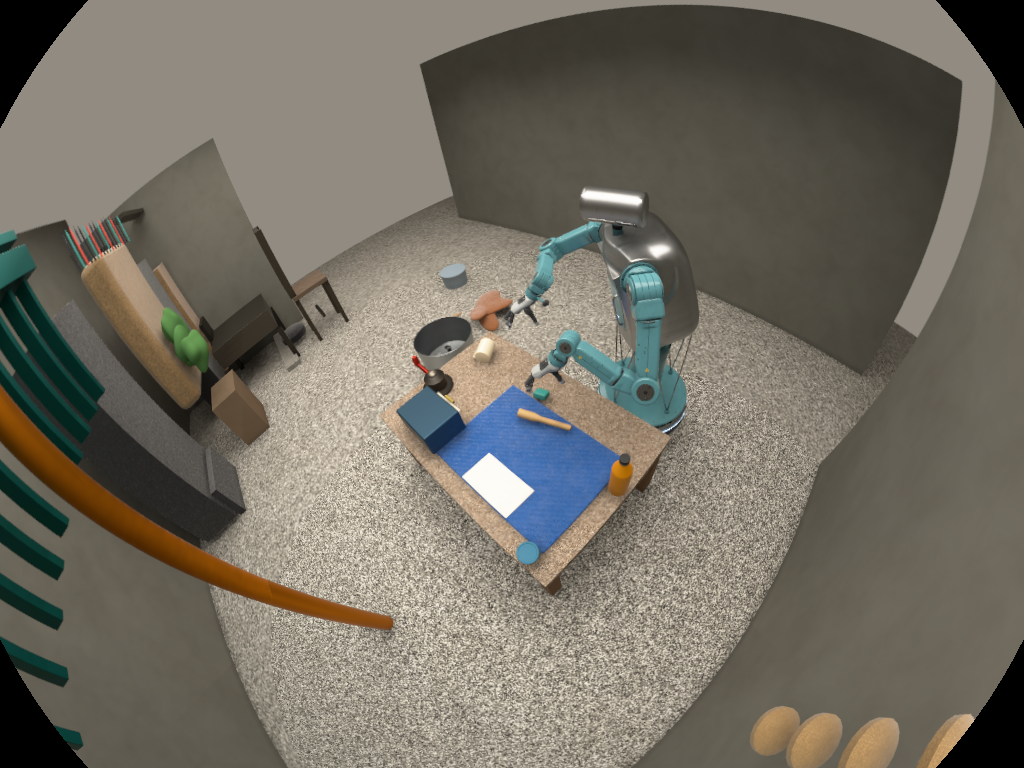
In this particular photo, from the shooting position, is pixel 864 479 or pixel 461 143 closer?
pixel 864 479

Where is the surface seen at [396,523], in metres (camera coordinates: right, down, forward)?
(-0.595, 0.718, 1.609)

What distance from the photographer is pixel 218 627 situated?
1.16 metres

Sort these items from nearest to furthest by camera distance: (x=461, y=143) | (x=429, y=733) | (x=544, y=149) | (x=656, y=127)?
(x=429, y=733)
(x=656, y=127)
(x=544, y=149)
(x=461, y=143)

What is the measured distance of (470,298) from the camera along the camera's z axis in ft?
9.32

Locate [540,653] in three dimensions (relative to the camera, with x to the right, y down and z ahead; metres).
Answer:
(0.117, 1.105, 1.110)

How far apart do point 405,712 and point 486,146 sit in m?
4.47

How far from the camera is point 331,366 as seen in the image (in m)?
2.57

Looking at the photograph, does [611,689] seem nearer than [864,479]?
No

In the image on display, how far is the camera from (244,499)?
5.925ft

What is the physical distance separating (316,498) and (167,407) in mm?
2274

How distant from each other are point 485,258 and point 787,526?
10.794 feet

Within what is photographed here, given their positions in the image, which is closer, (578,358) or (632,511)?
(578,358)

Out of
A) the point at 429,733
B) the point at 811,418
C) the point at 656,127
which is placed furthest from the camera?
the point at 656,127

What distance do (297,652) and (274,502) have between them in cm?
98.1

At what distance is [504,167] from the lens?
3112 millimetres

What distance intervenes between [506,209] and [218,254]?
121.52 inches

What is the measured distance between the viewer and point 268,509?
173.8 centimetres

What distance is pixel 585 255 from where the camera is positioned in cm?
305.0

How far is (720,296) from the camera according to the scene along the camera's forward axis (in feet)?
7.67

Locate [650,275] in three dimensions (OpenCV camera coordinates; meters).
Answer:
(0.390, -0.306, 0.885)

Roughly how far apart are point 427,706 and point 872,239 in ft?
11.09

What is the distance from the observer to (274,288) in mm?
2858
